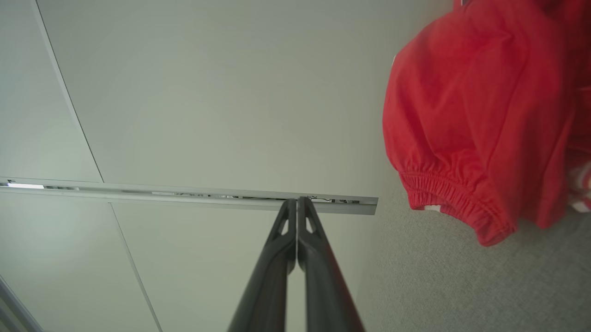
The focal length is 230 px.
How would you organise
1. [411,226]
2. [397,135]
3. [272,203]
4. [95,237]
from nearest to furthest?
[397,135] → [411,226] → [272,203] → [95,237]

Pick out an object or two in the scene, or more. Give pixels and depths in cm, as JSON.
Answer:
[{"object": "garment", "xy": [466, 115], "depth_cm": 14.3}]

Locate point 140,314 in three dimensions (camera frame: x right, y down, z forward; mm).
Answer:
(-724, 613, 1045)

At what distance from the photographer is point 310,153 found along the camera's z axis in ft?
2.403

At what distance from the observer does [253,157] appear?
0.743 m

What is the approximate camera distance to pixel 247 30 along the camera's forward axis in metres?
0.587

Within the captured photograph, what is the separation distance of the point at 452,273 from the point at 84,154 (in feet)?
3.416

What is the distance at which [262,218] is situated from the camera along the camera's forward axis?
2.763 ft

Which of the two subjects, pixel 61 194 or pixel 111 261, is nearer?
pixel 61 194

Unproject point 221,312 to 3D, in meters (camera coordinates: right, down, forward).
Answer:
(-0.352, 0.616, 1.080)

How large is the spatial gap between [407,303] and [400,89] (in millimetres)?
260

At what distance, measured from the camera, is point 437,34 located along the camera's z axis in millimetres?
177

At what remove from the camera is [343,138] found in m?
0.706

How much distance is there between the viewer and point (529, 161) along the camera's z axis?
0.121m

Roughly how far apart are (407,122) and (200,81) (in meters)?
0.625

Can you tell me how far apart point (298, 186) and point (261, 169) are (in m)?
0.136

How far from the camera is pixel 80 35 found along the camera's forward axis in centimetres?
59.7

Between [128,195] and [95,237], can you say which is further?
[95,237]
